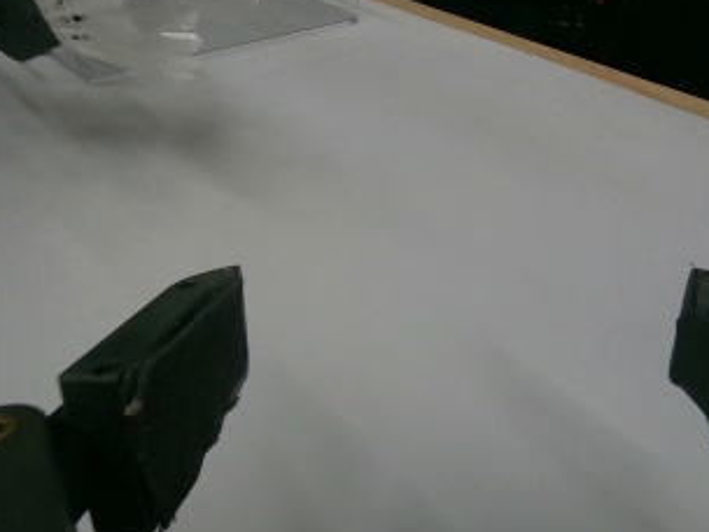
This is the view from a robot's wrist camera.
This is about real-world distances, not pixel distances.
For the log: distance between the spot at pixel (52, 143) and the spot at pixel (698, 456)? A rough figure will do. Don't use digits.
Three hundred forty-one millimetres
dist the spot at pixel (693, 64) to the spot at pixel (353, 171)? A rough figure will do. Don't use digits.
One thousand three hundred seventy-five millimetres
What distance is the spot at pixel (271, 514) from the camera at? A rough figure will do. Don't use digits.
One hundred forty-seven millimetres
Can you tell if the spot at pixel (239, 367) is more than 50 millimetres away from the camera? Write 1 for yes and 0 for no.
1
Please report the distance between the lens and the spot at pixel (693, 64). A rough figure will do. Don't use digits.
One thousand two hundred twenty-five millimetres
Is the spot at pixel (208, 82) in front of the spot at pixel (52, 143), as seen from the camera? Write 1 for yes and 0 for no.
0
